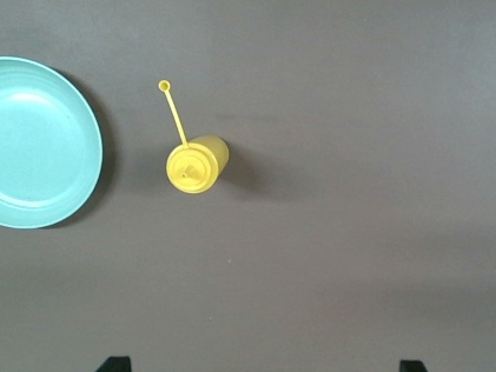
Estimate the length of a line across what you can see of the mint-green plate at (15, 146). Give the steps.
Actual size ~ 19.9 cm
Edge pixels: (14, 58), (14, 227)
Size in the image = 227 - 58 = 169 px
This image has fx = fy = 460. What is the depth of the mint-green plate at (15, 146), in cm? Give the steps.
Depth = focal length * actual size / size in the image = 460 * 19.9 / 169 = 54.2 cm
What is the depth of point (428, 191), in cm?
57.6
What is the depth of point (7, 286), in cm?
58.5
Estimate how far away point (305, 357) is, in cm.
61.7
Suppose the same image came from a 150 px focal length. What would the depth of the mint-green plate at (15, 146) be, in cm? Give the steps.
Depth = focal length * actual size / size in the image = 150 * 19.9 / 169 = 17.7 cm
